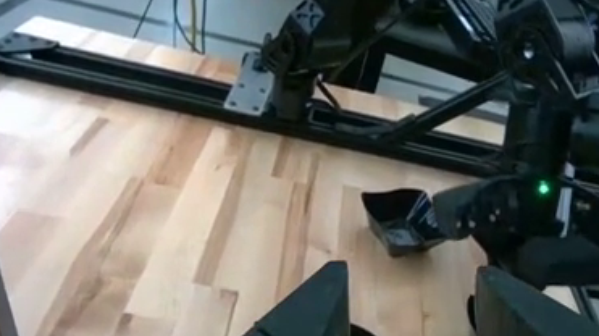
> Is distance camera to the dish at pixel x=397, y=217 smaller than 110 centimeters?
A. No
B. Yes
B
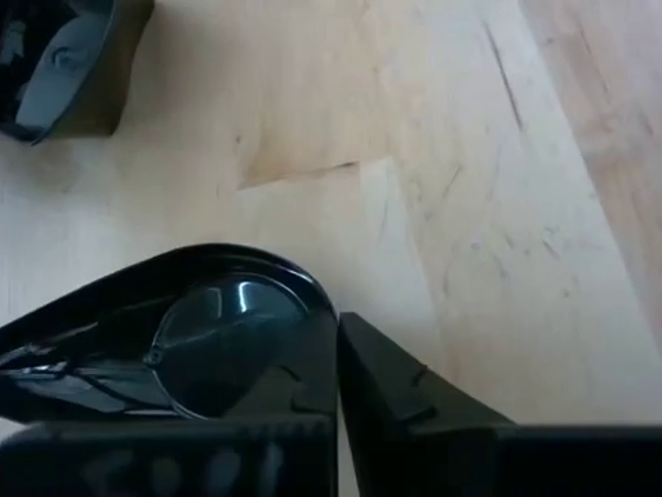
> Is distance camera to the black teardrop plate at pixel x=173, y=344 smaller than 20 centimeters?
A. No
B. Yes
B
